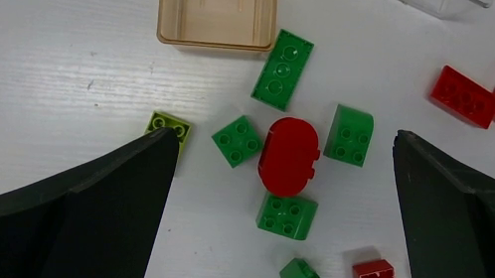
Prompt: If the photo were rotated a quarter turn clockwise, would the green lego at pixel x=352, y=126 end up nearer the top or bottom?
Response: bottom

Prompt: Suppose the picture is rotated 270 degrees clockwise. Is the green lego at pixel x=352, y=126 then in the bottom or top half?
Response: top

